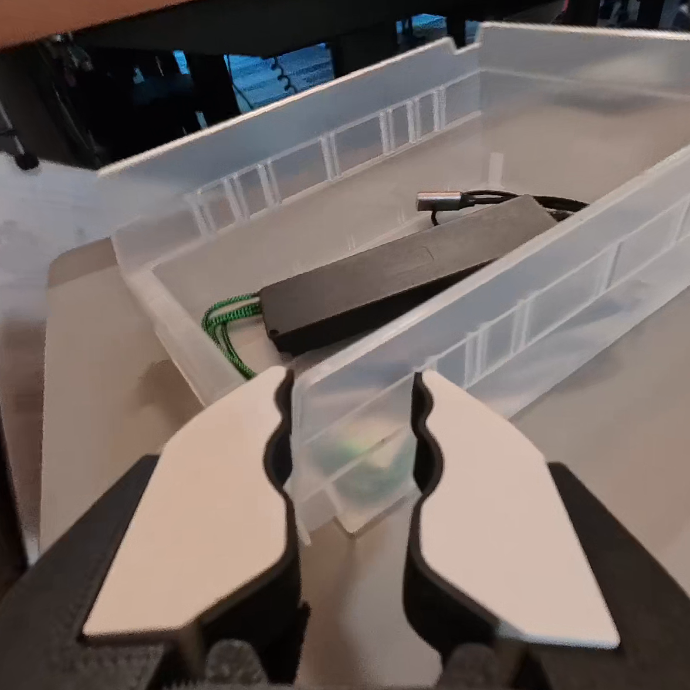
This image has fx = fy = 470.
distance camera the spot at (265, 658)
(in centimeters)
Depth: 15.7 cm.
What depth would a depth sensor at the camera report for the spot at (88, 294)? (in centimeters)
Its depth is about 37.8 cm.
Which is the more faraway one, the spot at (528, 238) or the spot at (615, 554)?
The spot at (528, 238) is more distant.
